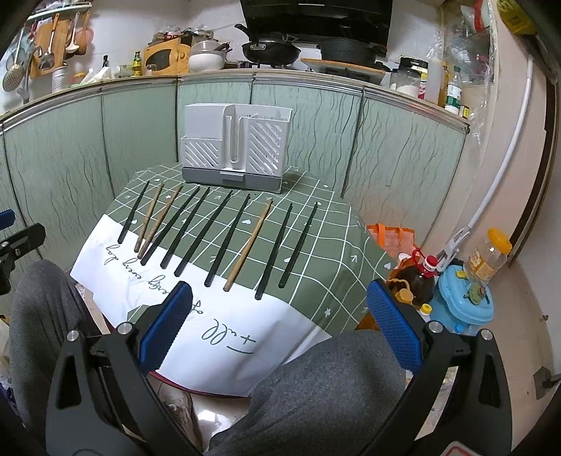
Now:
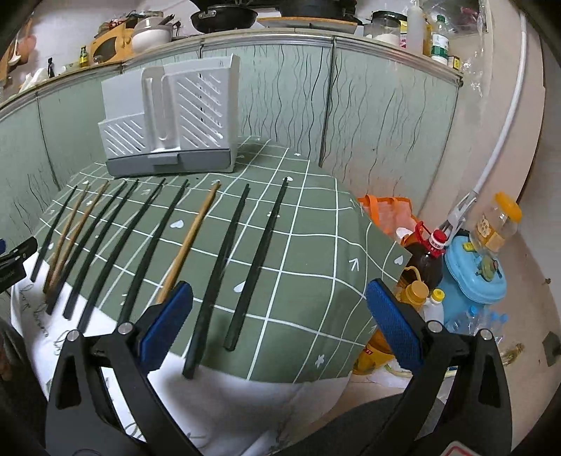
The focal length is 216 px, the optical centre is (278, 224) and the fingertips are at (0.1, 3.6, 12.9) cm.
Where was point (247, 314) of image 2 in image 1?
[291, 272]
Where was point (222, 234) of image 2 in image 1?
[276, 231]
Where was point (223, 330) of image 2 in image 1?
[277, 278]
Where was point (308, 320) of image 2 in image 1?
[323, 281]
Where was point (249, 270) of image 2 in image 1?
[292, 252]
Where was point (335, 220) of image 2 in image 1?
[345, 232]
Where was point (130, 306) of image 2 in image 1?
[218, 263]
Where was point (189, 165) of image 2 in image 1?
[249, 184]
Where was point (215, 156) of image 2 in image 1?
[270, 181]
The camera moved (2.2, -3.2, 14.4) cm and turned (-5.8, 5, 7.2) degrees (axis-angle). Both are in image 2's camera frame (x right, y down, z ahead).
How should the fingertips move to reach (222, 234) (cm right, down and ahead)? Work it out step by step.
Match in image 1: (276, 231)
Lens distortion: small
Without the rotation = (276, 231) rotated by (5.8, -5, -7.2) degrees = (257, 211)
Parallax in x = 257 - 222 = 35 px
Pixels from centre = 257 - 278 = -21 px
Depth = (focal length × move right - pixels from centre × move ahead) / parallax = (216 × 2.2 - (-21) × 14.4) / 35 = (475.2 - (-302.4)) / 35 = 777.6 / 35 = 22.2 cm
Right of the camera ≈ -5.9 cm
Down from the camera ≈ 1.1 cm
From the fingertips = (right, down, depth) - fingertips = (-5.9, 1.1, 22.2) - (0.1, 3.6, 12.9) = (-6.0, -2.5, 9.3) cm
Between the fingers? no
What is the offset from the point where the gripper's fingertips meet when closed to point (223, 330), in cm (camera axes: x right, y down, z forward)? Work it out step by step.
Match in image 1: (277, 278)
Lens distortion: too large to triangulate
Depth by eye ≈ 13.9 cm
Right of the camera ≈ -4.0 cm
Down from the camera ≈ 7.7 cm
From the fingertips = (right, down, depth) - fingertips = (-4.0, 7.7, 13.9) - (0.1, 3.6, 12.9) = (-4.1, 4.1, 1.0) cm
Between the fingers? no
